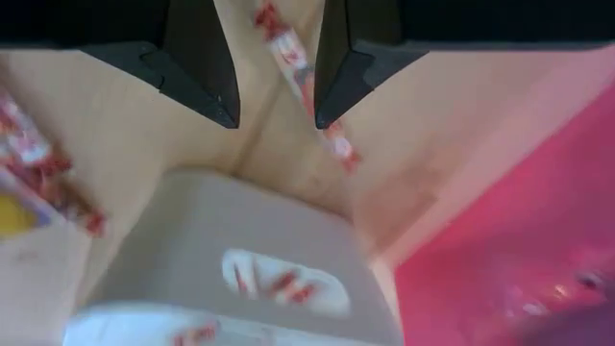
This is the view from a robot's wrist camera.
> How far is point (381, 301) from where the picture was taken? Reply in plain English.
Point (381, 301) sits about 147 millimeters away.
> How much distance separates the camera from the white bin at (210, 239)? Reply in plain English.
About 122 millimeters.
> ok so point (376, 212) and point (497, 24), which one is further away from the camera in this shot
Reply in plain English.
I think point (376, 212).
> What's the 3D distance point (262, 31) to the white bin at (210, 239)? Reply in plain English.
They're about 84 millimeters apart.
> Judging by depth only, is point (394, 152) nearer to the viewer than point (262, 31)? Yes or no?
No.
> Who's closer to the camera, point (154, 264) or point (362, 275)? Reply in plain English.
The nearer one is point (154, 264).
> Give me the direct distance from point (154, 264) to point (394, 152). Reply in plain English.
Approximately 122 millimeters.
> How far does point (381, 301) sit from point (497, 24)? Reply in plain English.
Roughly 137 millimeters.
